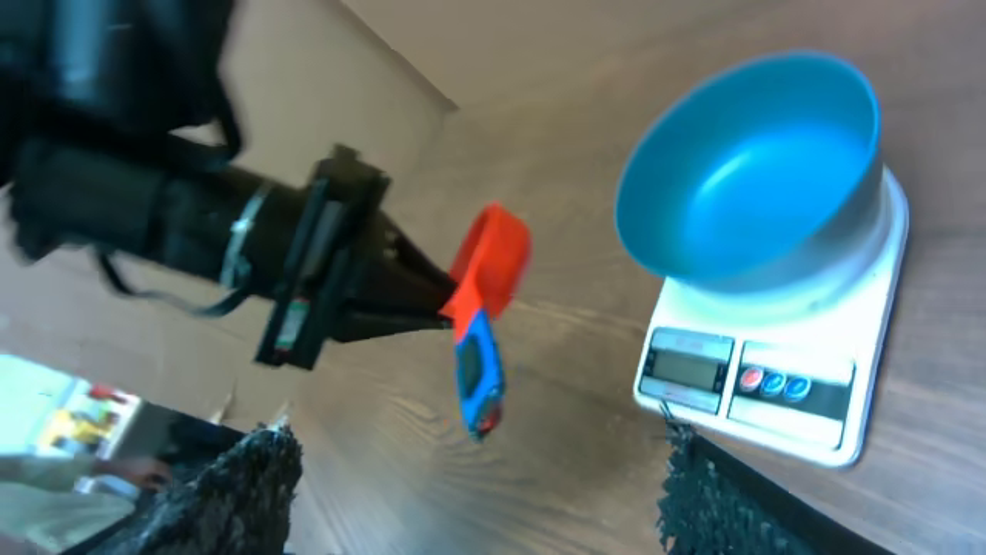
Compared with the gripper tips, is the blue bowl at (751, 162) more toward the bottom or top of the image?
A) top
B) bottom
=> A)
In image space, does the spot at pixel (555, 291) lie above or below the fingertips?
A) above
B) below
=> A)
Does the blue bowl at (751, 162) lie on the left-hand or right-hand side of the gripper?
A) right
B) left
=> A)
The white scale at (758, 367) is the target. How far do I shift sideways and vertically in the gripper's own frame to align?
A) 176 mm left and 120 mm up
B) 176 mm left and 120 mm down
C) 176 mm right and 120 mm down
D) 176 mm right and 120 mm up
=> C)
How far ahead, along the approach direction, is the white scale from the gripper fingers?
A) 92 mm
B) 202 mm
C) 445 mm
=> B)
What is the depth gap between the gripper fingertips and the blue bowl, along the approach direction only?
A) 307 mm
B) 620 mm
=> A)
